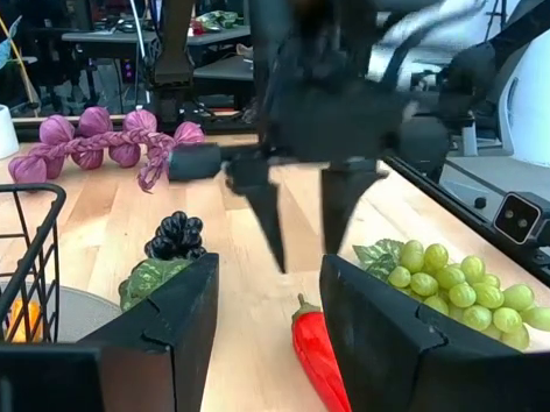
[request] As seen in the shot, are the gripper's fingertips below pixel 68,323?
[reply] No.
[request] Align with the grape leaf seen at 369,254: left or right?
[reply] Right.
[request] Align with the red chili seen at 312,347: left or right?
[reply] Right.
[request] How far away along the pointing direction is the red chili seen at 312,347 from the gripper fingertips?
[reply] 0.130 metres.
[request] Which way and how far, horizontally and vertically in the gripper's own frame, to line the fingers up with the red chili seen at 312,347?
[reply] 0.045 metres to the right; 0.138 metres down.
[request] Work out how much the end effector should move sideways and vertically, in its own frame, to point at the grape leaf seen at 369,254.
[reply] 0.117 metres to the right; 0.113 metres down.
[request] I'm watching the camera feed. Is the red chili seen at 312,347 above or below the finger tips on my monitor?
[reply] Below.
